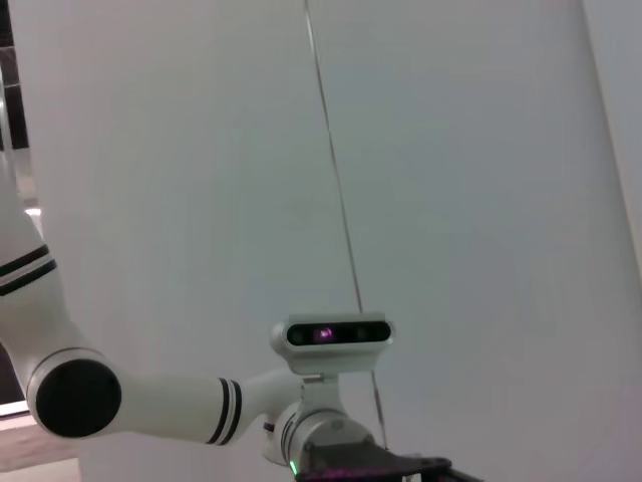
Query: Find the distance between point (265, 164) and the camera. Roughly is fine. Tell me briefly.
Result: Somewhere near 795 mm.
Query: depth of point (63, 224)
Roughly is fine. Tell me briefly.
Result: Its depth is about 781 mm.
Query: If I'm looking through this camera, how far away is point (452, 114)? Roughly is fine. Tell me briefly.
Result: Roughly 809 mm from the viewpoint.
